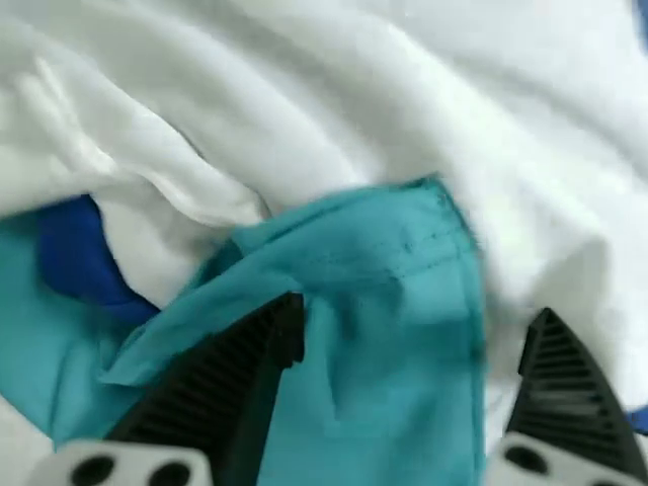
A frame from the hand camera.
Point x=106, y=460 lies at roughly 7.7 cm from the camera.
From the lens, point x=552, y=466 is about 7.5 cm away.
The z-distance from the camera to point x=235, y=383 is 10.6 cm.
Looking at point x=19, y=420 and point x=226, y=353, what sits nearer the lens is point x=226, y=353.
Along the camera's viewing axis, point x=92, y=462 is 7.6 cm out.
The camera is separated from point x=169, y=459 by 7.6 cm.
